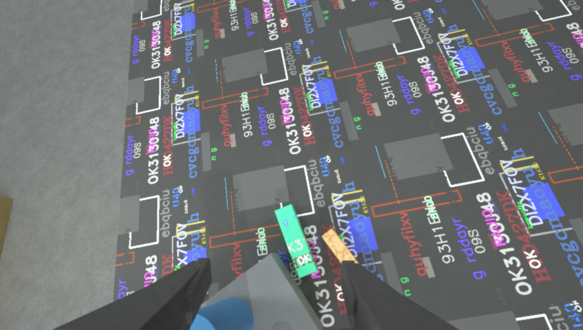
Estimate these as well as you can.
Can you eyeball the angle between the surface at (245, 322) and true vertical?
around 0°
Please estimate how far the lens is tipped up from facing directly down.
around 21°
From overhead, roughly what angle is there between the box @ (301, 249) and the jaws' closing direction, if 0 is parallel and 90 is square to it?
around 68°
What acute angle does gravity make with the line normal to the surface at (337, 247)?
around 1°
